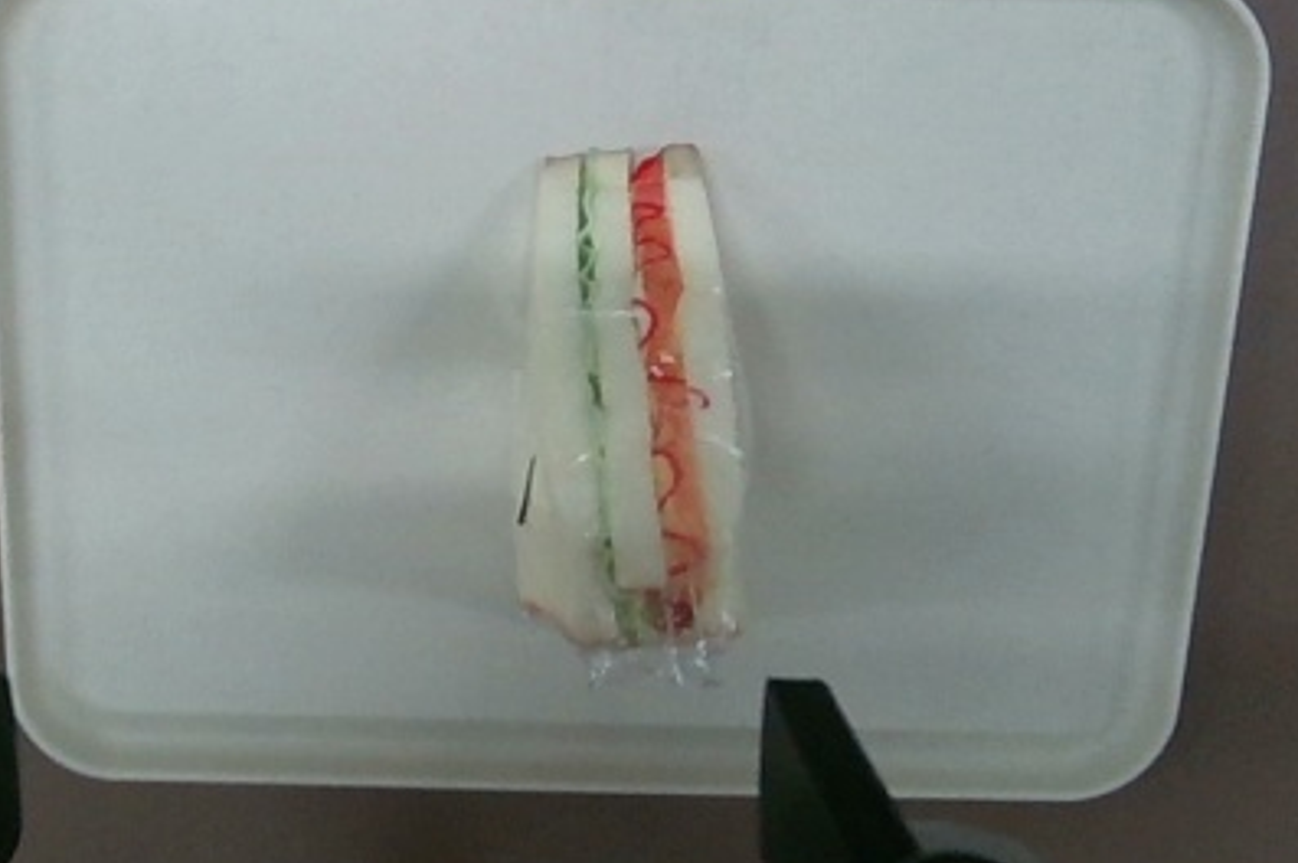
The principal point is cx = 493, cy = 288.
Prompt: In centimetres, what is the displacement from the camera's optical center to the sandwich? Use the axes x right, y down, z forward.
Response: (3.5, 2.9, 32.9)

